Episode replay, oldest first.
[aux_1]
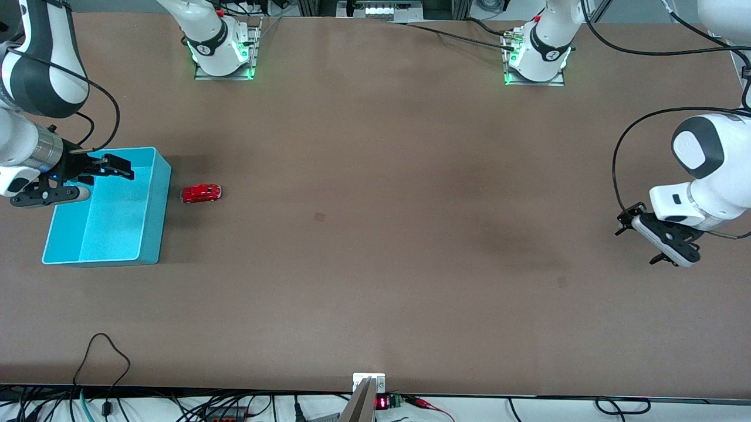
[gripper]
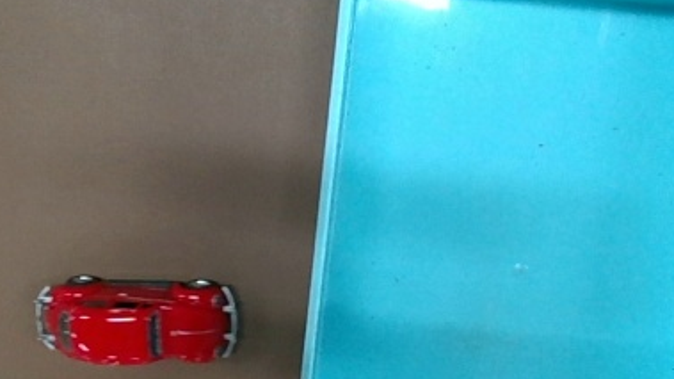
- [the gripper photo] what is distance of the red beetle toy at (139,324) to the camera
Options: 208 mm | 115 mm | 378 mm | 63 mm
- 378 mm
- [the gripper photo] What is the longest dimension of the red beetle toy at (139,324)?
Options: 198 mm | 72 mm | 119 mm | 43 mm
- 119 mm
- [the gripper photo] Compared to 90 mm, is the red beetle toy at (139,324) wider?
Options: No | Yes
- No
